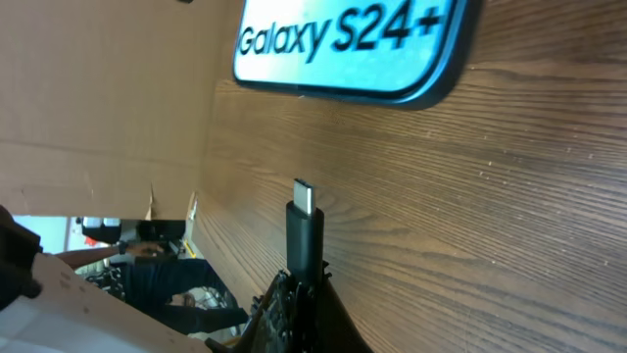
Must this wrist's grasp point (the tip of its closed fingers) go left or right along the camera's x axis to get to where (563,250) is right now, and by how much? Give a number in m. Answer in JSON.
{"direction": "right", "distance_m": 0.178}

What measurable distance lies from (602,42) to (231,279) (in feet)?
2.07

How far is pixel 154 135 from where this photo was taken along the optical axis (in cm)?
76.3

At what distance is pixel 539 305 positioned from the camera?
0.752 ft

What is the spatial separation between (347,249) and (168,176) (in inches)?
22.94

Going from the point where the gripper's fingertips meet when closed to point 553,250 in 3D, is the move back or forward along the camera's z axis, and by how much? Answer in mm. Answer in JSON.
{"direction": "forward", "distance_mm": 131}

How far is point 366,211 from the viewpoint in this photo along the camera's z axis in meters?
0.37

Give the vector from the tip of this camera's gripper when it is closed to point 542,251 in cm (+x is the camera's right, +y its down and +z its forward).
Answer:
(17.0, 2.1, 13.6)

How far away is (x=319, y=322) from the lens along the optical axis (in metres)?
0.07

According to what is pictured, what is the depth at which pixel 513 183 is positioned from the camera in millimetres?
250

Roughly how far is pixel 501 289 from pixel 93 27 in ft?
2.74

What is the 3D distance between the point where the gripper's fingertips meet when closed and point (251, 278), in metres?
0.52

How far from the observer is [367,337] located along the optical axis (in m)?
0.35

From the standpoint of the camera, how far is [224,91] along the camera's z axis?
0.77 meters

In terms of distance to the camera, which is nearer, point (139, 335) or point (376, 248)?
point (139, 335)

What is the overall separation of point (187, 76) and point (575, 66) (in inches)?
29.99

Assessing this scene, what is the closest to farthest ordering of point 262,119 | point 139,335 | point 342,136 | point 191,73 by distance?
point 139,335, point 342,136, point 262,119, point 191,73

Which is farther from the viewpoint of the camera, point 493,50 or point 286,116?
point 286,116

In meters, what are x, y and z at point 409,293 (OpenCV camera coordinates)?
(0.098, 0.118, 0.316)

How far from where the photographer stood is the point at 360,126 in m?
0.39

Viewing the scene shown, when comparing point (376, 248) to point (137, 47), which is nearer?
point (376, 248)

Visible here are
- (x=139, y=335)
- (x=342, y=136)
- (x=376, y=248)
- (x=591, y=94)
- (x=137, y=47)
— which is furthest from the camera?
(x=137, y=47)

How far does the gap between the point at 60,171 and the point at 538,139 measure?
83.2cm

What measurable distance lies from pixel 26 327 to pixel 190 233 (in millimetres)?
689

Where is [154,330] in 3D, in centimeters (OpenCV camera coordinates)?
(-13.2, 13.2, 26.6)

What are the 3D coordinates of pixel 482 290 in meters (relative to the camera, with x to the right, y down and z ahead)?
(0.142, 0.096, 0.261)

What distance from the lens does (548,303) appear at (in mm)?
225
